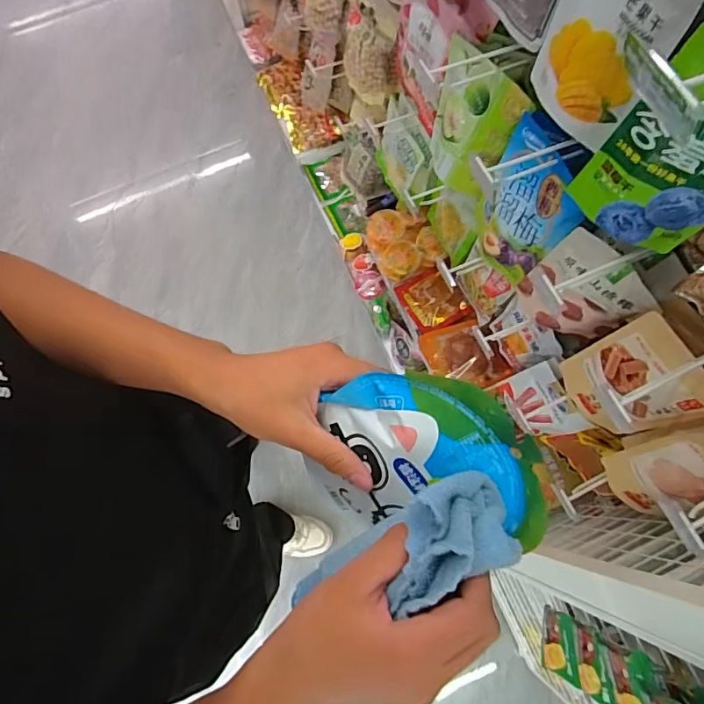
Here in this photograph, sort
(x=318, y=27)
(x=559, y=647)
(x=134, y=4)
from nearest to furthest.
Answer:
(x=559, y=647)
(x=318, y=27)
(x=134, y=4)

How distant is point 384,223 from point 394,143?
214 millimetres

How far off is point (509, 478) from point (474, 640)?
0.093 meters

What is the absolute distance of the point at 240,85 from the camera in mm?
1803

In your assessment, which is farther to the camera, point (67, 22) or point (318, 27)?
point (67, 22)

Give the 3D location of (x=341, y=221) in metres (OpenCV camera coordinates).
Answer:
(-0.034, -0.406, 1.570)

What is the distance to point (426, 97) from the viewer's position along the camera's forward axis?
910mm

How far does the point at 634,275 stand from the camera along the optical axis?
667 mm

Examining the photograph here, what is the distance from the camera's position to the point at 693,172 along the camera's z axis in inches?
18.88

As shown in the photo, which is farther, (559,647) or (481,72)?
(559,647)

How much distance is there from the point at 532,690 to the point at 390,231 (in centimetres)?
124.8

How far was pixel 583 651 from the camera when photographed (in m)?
0.763

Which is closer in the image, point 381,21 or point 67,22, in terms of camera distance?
point 381,21

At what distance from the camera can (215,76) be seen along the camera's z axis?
6.176ft

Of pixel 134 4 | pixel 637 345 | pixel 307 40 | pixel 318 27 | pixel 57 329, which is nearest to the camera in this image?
pixel 57 329

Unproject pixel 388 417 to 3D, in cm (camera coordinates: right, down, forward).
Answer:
(2.3, 4.2, 32.2)

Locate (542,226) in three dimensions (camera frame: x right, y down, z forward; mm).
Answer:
(285, -187, 756)

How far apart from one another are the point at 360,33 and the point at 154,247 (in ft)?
3.670

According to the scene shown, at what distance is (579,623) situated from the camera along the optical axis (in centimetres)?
80.9

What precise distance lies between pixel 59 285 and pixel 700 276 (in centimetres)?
61.9

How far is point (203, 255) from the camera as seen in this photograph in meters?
1.788

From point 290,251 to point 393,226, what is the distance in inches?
20.51

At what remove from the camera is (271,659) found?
0.287 metres
